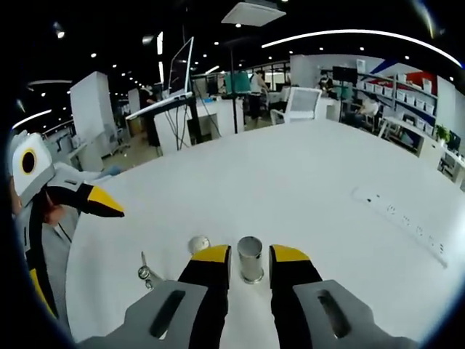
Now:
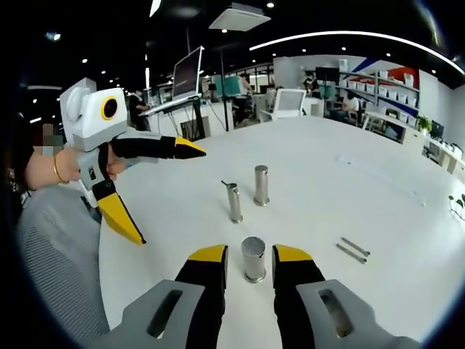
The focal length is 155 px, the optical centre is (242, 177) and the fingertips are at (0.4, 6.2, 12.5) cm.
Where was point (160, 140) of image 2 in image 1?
[76, 192]
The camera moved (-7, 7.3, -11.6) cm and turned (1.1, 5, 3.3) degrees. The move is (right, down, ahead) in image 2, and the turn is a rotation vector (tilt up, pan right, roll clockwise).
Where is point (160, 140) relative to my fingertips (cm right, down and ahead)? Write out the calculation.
Same point in image 1: (76, 192)
Lens distortion: too large to triangulate
Depth ~ 18.7 cm
Right of the camera ~ -11.3 cm
Down from the camera ~ -5.0 cm
Offset = (right, down, depth) - fingertips = (-11.3, -5.0, 18.7) - (0.4, 6.2, 12.5) = (-11.7, -11.2, 6.2) cm
Is that point where the fingertips would close? no
